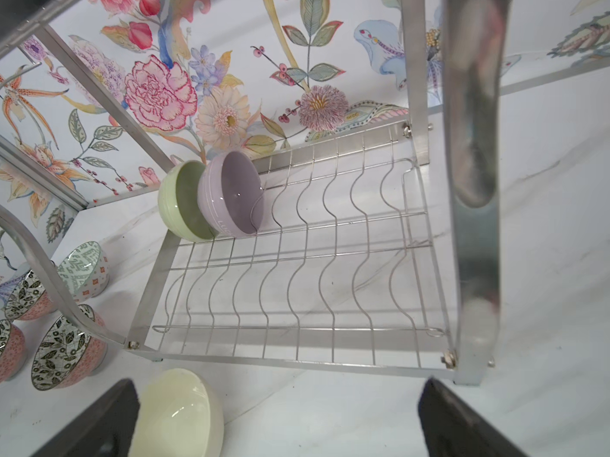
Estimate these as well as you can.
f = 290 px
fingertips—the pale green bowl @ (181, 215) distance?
About 32.4 centimeters from the pale green bowl @ (181, 215).
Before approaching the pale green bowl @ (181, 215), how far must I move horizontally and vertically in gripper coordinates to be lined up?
To center the pale green bowl @ (181, 215) on the tool axis, the gripper moves 12.2 centimeters to the left and 7.0 centimeters down.
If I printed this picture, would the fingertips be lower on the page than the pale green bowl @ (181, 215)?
Yes.
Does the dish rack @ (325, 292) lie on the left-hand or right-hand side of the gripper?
Confirmed: right.
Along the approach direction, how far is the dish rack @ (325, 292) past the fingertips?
22.9 centimeters more.
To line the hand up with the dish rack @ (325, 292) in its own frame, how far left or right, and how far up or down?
To line the gripper up with the dish rack @ (325, 292) in its own frame, it should move 6.6 centimeters to the right and 14.3 centimeters down.
